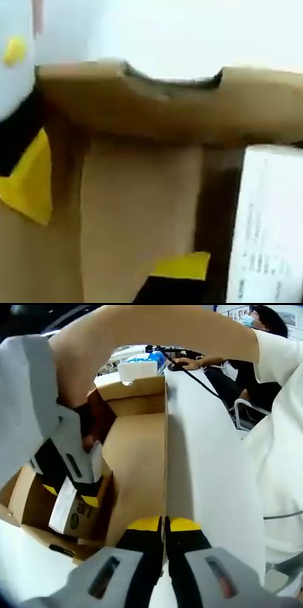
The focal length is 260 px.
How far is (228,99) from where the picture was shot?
0.074m

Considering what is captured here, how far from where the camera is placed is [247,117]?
0.289ft

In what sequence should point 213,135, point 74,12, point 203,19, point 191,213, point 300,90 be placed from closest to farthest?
1. point 300,90
2. point 213,135
3. point 191,213
4. point 203,19
5. point 74,12

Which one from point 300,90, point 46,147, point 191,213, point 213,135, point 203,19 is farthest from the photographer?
point 203,19

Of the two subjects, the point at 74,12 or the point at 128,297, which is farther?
the point at 74,12

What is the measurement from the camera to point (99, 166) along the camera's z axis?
0.162 m

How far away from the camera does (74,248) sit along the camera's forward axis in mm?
152

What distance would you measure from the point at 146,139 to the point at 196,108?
0.067m

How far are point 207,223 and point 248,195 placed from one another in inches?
2.52

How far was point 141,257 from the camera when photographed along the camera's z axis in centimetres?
14.8

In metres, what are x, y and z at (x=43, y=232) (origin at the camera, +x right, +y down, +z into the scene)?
(-0.061, 0.041, 0.122)

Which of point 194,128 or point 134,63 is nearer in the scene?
point 194,128

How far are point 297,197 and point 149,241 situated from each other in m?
0.095

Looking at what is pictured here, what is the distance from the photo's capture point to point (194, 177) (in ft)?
0.483

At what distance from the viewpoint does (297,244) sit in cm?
7.6

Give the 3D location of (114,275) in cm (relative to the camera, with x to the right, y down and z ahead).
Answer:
(-2.9, 7.7, 15.0)

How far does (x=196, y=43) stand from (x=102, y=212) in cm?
12.6

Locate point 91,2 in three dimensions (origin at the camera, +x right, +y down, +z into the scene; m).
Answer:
(-0.064, -0.123, 0.194)

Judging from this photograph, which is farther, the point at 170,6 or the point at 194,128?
the point at 170,6

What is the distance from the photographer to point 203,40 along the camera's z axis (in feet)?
0.532

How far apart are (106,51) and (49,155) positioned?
10.6 cm

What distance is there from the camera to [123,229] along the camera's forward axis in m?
0.153

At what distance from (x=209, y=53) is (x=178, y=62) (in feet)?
0.073
